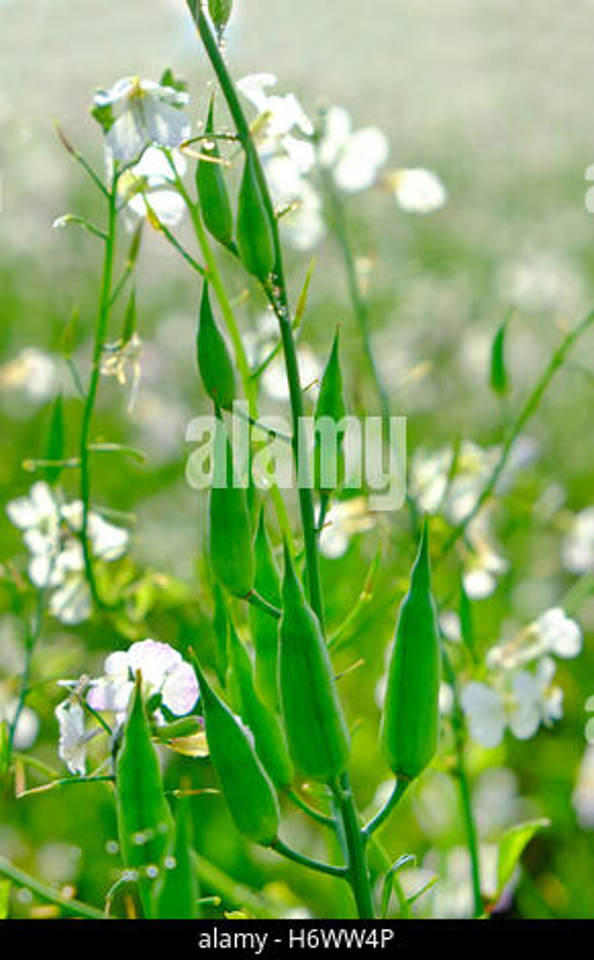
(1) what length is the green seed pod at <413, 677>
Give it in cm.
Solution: 4.6
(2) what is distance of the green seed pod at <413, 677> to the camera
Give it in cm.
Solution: 29.5
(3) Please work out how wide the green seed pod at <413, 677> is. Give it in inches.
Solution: 0.4
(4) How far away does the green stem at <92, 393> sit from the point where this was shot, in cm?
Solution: 37.3
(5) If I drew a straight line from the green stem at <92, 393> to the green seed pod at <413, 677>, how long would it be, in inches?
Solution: 4.6
